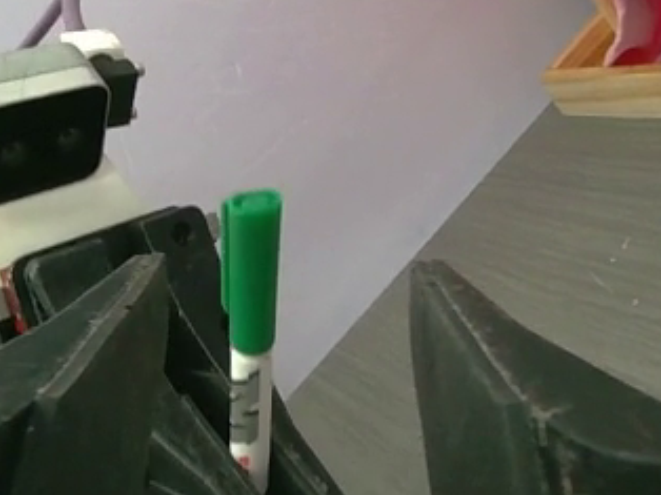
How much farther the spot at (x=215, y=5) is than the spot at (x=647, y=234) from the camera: 15 centimeters.
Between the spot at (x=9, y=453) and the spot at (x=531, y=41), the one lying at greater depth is the spot at (x=531, y=41).
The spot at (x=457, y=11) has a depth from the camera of 90 centimeters.
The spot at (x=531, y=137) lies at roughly 87 centimeters from the camera.
